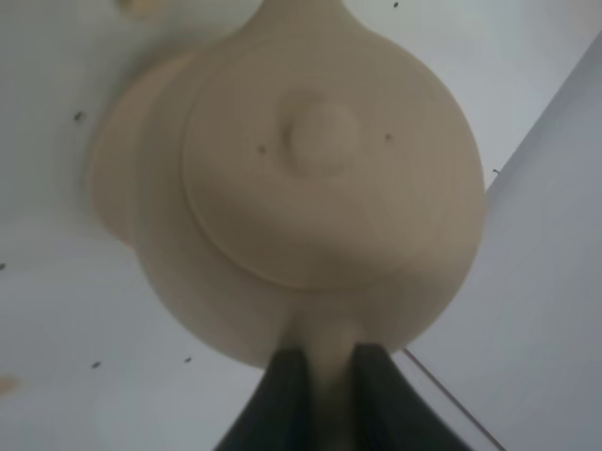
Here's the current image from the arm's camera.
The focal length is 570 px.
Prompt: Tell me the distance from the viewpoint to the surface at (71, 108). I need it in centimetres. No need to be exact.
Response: 22 cm

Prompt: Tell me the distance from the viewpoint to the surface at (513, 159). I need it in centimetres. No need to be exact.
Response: 46 cm

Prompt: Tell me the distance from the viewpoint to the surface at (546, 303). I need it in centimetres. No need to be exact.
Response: 44 cm

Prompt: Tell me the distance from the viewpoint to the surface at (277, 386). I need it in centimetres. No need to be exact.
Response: 10 cm

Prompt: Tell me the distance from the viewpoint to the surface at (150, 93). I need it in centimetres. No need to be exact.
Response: 23 cm

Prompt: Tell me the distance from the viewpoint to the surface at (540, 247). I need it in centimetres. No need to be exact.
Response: 45 cm

